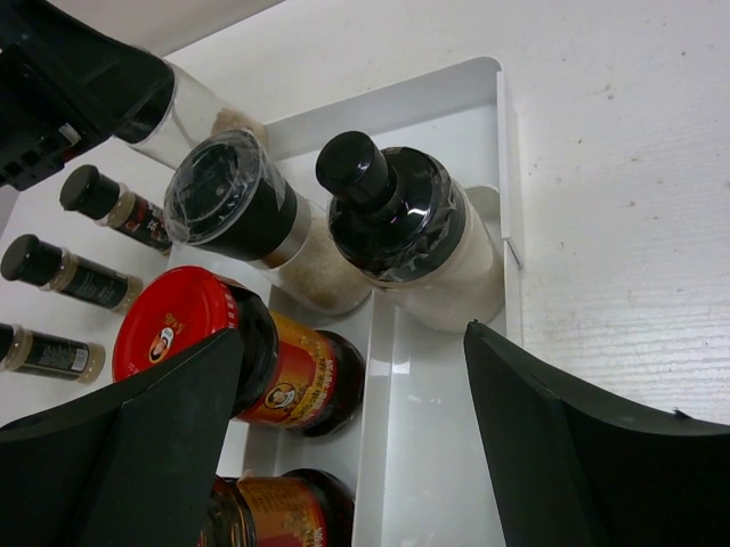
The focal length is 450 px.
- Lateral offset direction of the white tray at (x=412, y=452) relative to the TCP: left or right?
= right
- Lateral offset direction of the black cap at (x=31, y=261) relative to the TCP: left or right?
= left
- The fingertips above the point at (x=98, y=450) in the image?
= yes
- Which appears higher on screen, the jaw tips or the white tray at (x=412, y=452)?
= the jaw tips
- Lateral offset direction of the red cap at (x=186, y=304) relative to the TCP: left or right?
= left
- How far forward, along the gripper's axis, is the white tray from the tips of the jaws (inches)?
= 0.3
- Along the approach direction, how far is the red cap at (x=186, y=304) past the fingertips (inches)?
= 1.2
